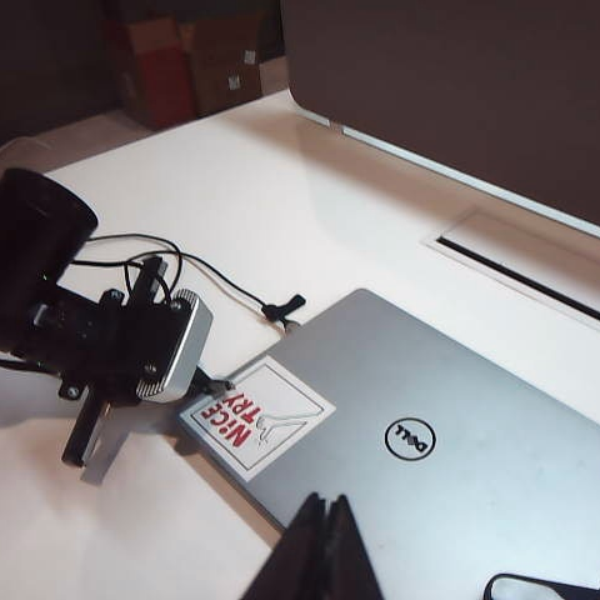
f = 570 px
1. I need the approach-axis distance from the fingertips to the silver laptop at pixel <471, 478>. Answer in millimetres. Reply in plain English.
Depth-wise, along the approach, the silver laptop at pixel <471, 478> lies in front of the fingers by 230 mm.
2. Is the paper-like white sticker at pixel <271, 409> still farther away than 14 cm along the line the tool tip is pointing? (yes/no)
yes
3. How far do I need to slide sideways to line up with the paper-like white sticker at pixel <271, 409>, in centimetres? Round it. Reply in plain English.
The lateral move that lines the hand up with the paper-like white sticker at pixel <271, 409> is 9 cm to the left.
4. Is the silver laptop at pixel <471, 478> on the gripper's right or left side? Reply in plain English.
Horizontally, the silver laptop at pixel <471, 478> is offset from the gripper to the right.
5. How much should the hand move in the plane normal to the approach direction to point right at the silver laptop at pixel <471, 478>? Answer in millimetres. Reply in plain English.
To center the silver laptop at pixel <471, 478> on the tool axis, the gripper moves 70 mm to the right and 253 mm down.
